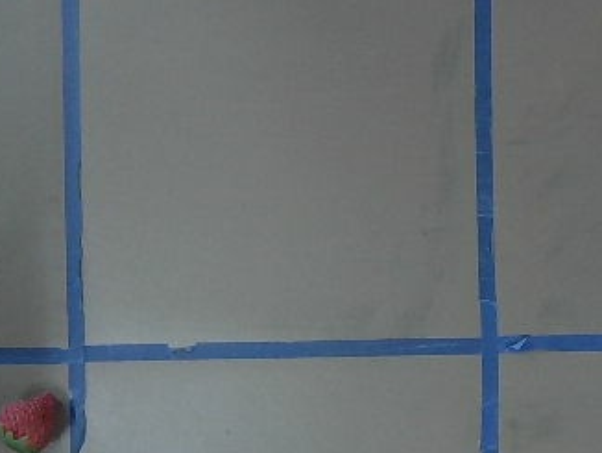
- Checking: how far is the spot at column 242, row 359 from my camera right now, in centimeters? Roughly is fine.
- 51 cm
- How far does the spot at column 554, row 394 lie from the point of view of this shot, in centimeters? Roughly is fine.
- 49 cm
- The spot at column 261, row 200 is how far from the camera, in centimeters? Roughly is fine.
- 52 cm
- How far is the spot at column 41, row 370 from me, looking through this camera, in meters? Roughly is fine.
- 0.52 m
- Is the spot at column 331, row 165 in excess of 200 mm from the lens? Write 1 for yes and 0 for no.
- 1
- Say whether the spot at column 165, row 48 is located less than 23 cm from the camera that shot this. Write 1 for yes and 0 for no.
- 0
